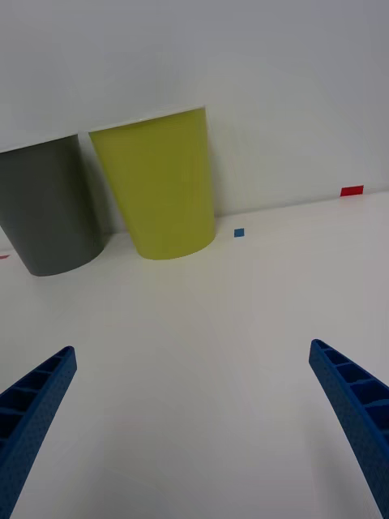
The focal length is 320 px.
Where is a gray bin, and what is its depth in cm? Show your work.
Pixel: (48, 207)
Edges: (26, 147), (71, 270)
Apparent size = sqrt((71 - 26)^2 + (270 - 147)^2) = 131 px
Physical size ≈ 22.5 cm
Depth = focal length * physical size / apparent size = 320 * 22.5 / 131 = 55.0 cm
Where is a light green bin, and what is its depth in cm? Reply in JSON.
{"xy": [162, 186], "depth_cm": 48.8}
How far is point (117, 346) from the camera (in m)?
0.376
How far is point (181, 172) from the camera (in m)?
0.487
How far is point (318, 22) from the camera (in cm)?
51.1
